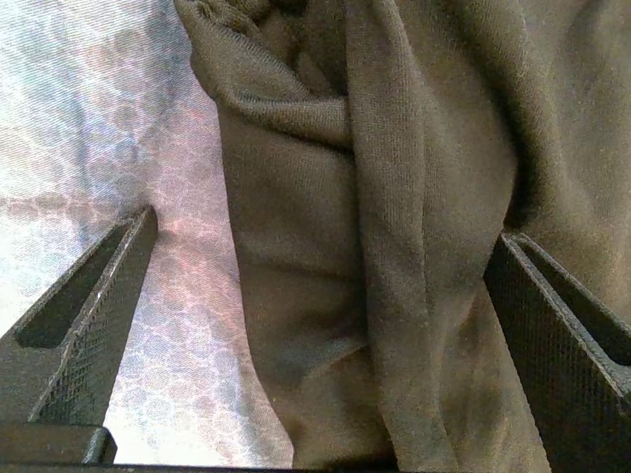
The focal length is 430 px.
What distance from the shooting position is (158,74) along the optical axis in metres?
0.093

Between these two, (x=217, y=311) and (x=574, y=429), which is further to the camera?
(x=217, y=311)

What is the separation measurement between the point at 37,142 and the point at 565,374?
0.116 metres

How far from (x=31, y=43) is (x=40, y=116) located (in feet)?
0.048

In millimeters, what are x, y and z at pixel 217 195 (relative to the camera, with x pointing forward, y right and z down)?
(104, -24, -10)

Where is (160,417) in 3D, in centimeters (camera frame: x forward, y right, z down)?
(11.0, -4.2, 4.8)

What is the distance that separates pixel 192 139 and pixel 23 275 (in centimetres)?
5.1

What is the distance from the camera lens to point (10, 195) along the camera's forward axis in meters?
0.090

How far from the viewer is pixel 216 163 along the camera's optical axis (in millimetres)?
103

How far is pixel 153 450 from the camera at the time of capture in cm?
11.1

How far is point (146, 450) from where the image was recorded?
111 mm

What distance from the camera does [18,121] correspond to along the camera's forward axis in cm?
8.6

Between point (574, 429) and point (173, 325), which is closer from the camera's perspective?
point (574, 429)

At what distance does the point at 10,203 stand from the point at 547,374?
11.8 cm

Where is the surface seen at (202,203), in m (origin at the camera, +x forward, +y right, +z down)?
(0.104, -0.028, -0.008)

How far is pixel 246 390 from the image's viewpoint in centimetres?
11.6

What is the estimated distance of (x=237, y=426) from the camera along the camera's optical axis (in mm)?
117

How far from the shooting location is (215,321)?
0.366 ft

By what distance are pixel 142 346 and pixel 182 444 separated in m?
0.030
